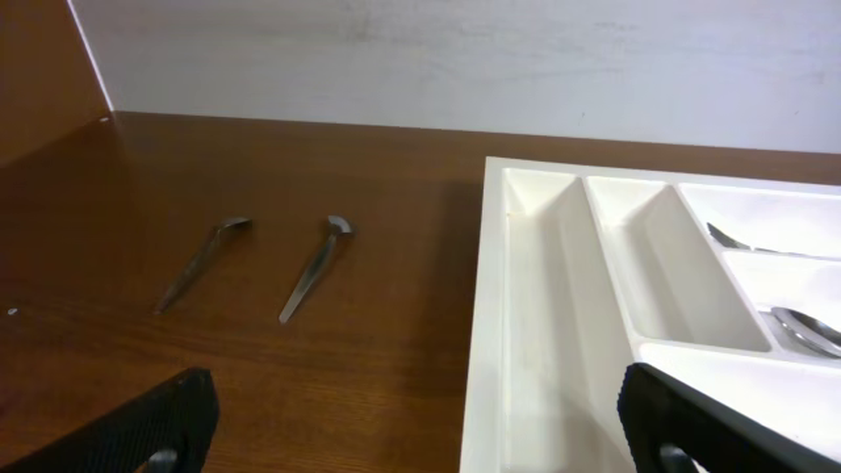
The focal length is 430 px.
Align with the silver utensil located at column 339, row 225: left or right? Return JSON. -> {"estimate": "left"}
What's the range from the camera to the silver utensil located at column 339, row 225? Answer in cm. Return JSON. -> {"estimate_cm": 41.6}
